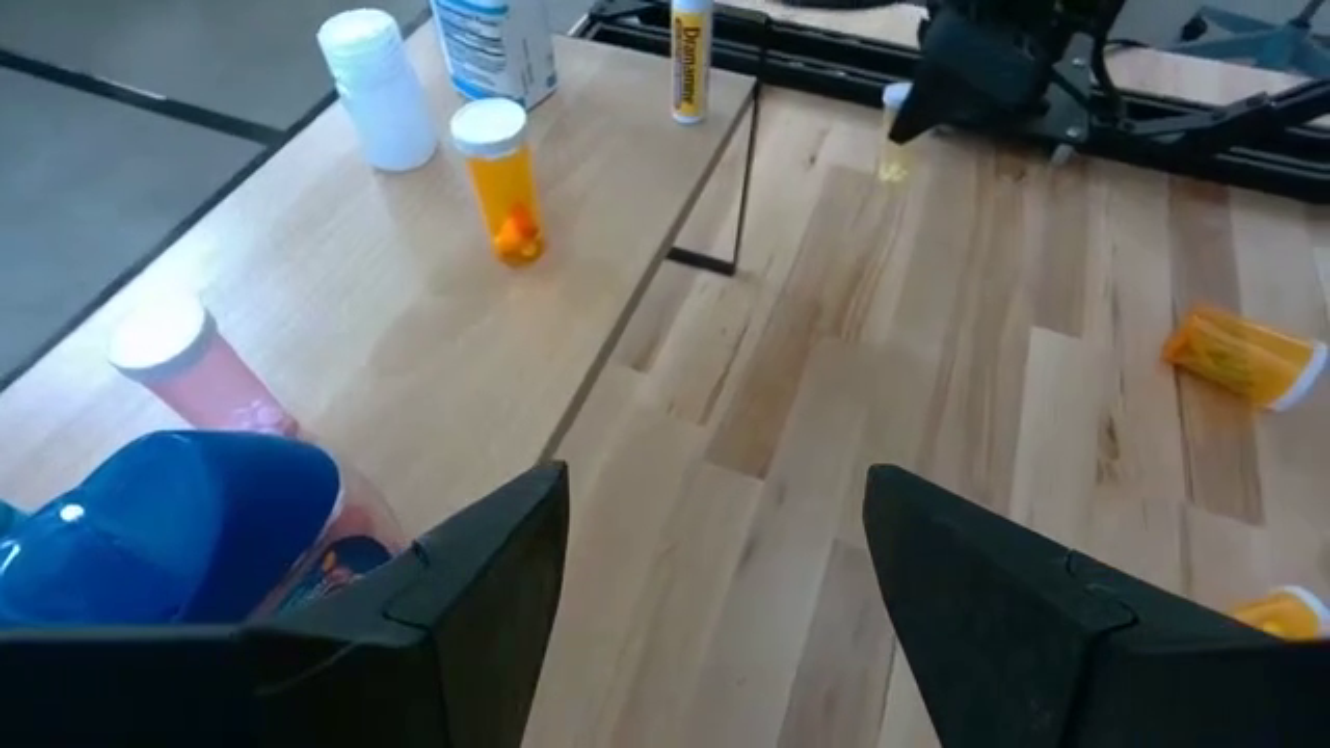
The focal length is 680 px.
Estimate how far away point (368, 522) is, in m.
0.17
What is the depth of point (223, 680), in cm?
3.4
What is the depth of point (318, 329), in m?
0.26
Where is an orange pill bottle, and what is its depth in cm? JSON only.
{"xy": [487, 125], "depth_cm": 23.4}
